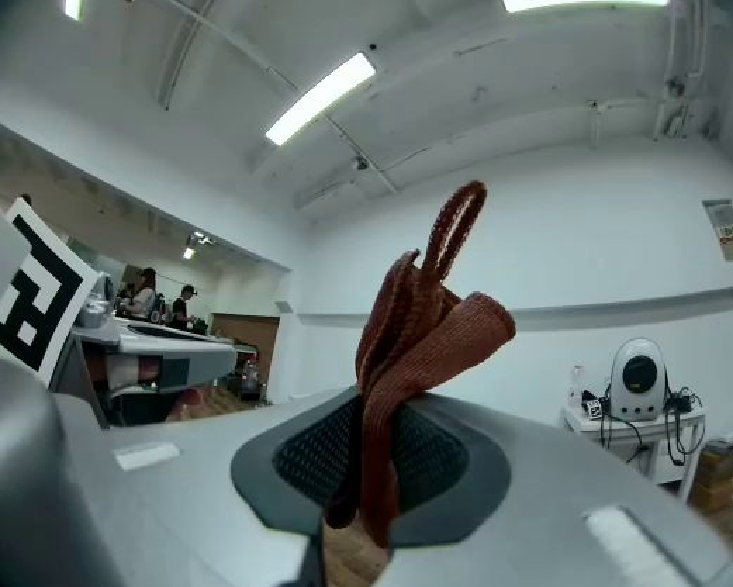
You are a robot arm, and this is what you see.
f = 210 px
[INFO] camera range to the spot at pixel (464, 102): 1.41 meters
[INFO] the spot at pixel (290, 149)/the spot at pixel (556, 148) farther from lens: the spot at pixel (290, 149)
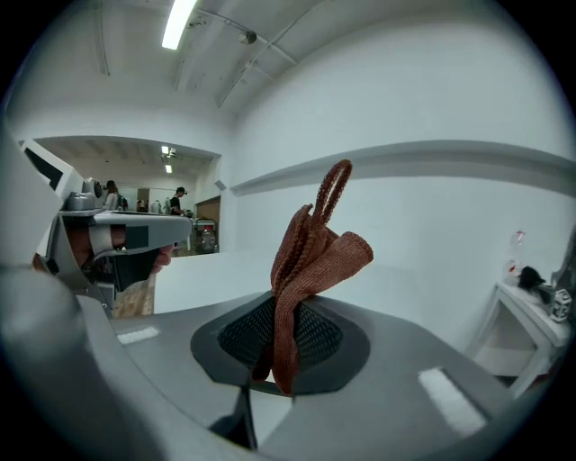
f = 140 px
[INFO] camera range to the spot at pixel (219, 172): 2.19 meters
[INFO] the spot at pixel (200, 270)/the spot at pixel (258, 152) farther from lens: the spot at pixel (258, 152)
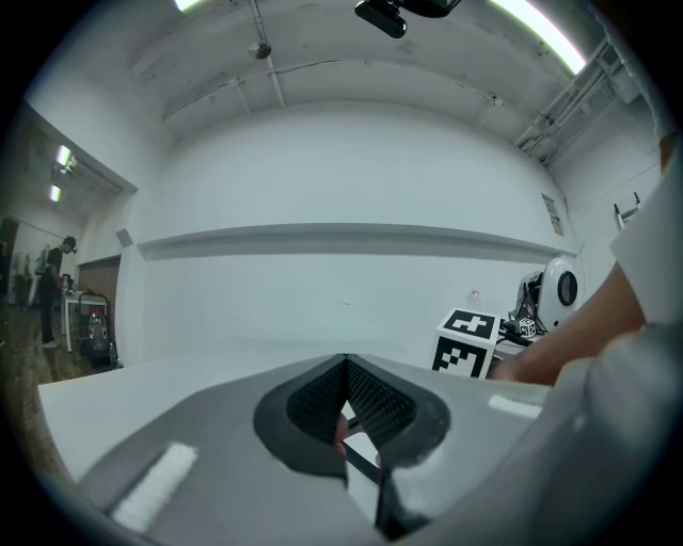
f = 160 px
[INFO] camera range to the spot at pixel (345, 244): 1.07 meters
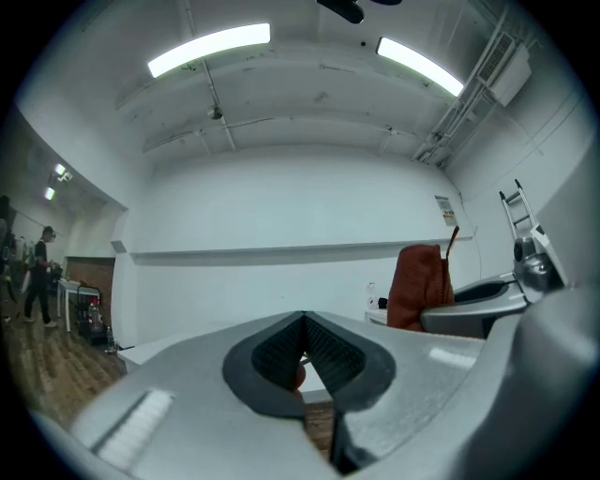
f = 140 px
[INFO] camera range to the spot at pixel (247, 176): 1.62 meters
